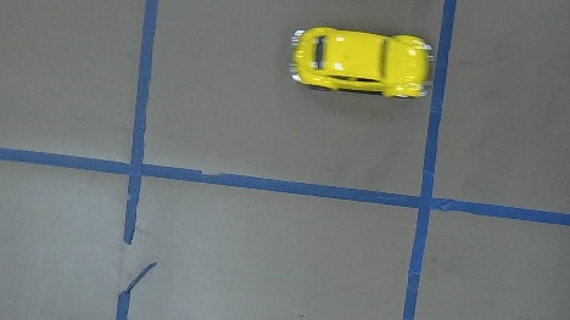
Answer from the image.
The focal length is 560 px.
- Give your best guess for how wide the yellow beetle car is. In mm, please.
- approx. 46 millimeters
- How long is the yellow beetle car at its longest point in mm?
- approx. 115 millimeters
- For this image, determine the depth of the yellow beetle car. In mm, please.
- approx. 444 millimeters
